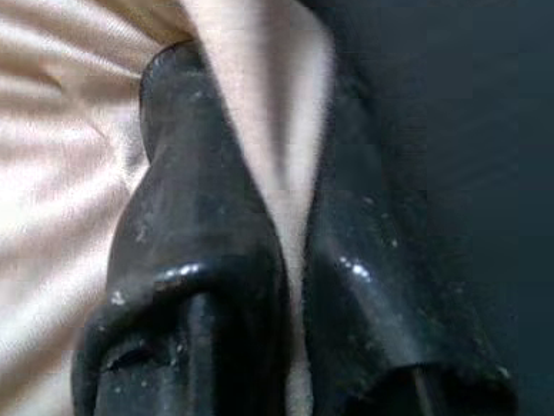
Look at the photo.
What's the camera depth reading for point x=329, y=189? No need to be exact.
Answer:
The camera is separated from point x=329, y=189 by 57 millimeters.
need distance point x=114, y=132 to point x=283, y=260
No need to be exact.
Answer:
A straight line from point x=114, y=132 to point x=283, y=260 would be 41 millimeters long.
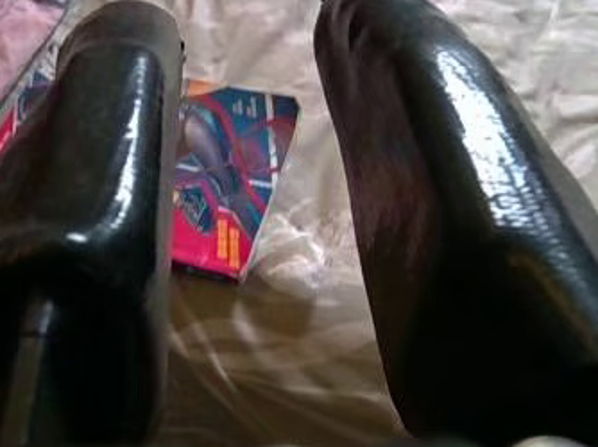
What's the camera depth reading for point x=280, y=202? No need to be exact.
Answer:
The camera is separated from point x=280, y=202 by 511 millimeters.
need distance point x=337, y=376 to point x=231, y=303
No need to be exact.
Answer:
A straight line from point x=337, y=376 to point x=231, y=303 would be 81 millimeters long.
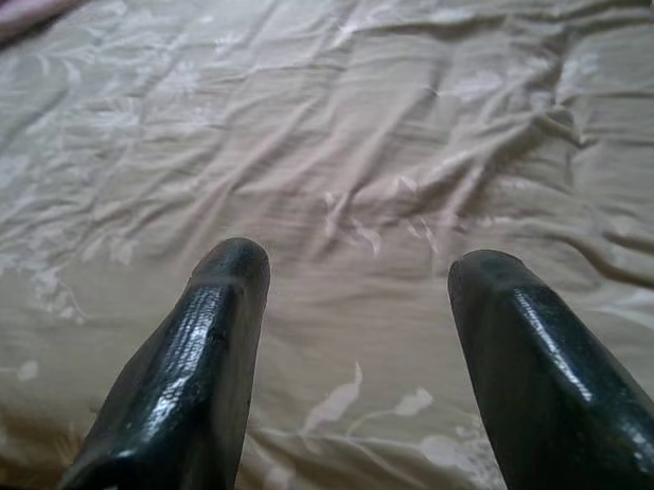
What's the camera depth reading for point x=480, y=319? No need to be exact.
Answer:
The camera is separated from point x=480, y=319 by 86 millimeters.
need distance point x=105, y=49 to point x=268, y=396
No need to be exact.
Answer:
A straight line from point x=105, y=49 to point x=268, y=396 would be 685 millimeters long.
